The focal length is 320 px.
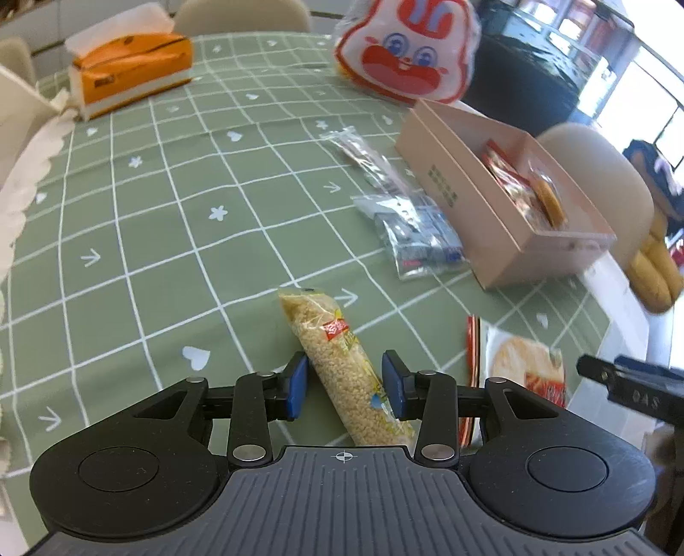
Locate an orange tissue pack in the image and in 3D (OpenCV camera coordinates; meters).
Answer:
(128, 69), at (-0.250, -0.249, 0.245)

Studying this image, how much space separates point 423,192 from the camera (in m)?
0.303

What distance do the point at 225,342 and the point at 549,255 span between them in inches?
10.03

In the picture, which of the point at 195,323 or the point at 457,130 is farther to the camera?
the point at 457,130

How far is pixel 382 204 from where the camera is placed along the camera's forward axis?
0.824 feet

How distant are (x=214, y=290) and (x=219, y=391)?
0.341 ft

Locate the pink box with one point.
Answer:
(470,205)

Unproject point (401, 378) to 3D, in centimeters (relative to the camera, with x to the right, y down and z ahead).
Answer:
(2.1, 3.4, 11.1)

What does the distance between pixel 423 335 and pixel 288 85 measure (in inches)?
14.84

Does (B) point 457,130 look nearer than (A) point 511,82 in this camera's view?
Yes

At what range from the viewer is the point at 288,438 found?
147 mm

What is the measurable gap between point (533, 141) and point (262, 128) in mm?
355

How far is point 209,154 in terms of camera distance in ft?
0.835

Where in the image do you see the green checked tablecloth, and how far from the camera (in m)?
[171,257], 0.188 m

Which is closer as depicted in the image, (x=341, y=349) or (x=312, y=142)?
(x=341, y=349)

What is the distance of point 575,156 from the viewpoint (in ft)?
1.991

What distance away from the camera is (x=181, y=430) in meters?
0.063

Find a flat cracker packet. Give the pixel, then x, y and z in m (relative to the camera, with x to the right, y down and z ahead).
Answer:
[526, 364], at (0.126, 0.056, 0.190)

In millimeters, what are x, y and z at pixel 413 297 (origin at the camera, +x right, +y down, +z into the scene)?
(49, 10, 220)

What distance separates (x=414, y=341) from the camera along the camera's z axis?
0.654 feet

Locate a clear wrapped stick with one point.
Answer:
[364,158]

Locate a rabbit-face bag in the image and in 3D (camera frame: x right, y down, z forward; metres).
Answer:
(411, 51), at (0.097, -0.330, 0.363)

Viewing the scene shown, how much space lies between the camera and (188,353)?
0.157m
